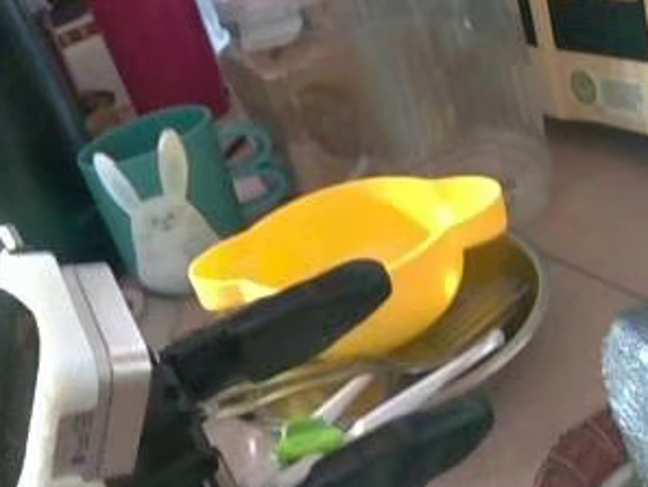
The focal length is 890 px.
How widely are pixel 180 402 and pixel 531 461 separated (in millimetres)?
148

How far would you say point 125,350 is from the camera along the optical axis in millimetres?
186

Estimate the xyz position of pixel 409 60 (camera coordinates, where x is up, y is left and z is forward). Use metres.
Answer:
(0.092, -0.042, 0.447)

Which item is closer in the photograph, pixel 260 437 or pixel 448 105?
pixel 260 437

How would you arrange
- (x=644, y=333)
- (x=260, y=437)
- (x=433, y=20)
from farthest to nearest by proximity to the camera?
1. (x=433, y=20)
2. (x=260, y=437)
3. (x=644, y=333)

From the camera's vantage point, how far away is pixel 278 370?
279 mm

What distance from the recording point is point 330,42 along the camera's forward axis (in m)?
0.49

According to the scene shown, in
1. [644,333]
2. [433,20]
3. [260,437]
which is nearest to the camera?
[644,333]

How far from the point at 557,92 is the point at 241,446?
287 mm

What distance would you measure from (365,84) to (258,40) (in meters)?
0.07

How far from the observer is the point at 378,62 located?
0.46 meters

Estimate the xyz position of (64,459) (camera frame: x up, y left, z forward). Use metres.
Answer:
(-0.047, 0.057, 0.186)

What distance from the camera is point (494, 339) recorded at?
372 mm

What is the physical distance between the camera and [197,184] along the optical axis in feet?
1.61

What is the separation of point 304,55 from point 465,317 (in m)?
0.19

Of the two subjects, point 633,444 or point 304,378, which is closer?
point 633,444

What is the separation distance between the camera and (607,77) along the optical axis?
1.571ft

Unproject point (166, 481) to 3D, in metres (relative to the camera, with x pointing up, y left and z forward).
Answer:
(-0.063, 0.042, 0.228)

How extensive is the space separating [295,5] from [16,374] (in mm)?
424

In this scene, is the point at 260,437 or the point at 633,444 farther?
the point at 260,437

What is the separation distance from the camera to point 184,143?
482 mm

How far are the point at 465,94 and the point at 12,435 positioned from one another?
1.267 feet

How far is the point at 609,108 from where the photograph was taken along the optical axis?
48.8cm
